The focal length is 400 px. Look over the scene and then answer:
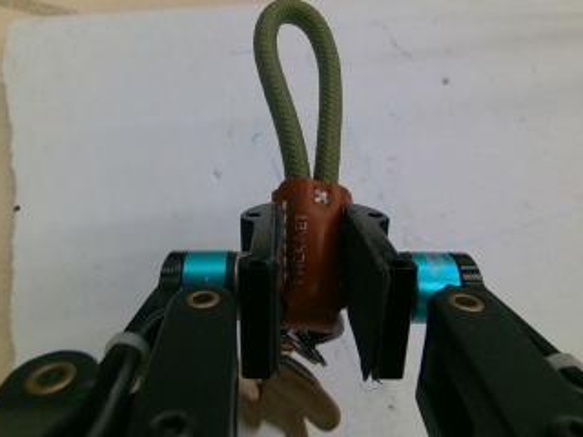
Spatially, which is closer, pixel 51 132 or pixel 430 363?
pixel 430 363

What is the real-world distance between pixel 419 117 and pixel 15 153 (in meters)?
0.24

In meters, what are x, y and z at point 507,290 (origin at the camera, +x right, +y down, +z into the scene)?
(0.116, 0.039, 0.218)

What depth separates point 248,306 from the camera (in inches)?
3.10

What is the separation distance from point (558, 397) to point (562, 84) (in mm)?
336

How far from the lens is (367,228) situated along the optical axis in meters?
0.09

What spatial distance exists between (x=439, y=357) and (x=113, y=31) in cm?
26.6

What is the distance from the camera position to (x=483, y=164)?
256 millimetres

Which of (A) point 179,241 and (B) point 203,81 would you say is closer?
(A) point 179,241

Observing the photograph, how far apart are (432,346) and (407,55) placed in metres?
0.27

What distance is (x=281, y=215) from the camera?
0.11 m

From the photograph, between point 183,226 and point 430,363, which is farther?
point 183,226

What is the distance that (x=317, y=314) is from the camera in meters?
0.10

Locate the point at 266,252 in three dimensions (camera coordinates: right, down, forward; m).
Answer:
(-0.005, 0.007, 0.082)

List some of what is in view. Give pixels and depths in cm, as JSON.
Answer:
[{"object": "keychain", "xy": [306, 255], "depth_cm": 10.4}]

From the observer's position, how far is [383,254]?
0.08 metres

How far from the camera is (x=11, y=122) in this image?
0.20 metres

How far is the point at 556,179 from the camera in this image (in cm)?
26.3
